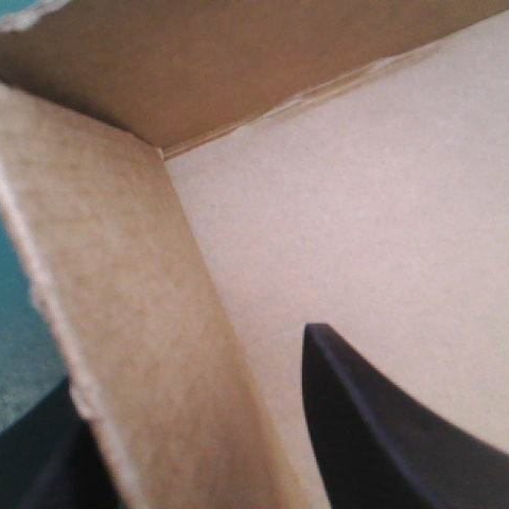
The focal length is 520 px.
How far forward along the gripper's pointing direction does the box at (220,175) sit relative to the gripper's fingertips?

About 73 millimeters

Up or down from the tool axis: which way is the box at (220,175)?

Up

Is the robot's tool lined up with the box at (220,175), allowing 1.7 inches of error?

Yes

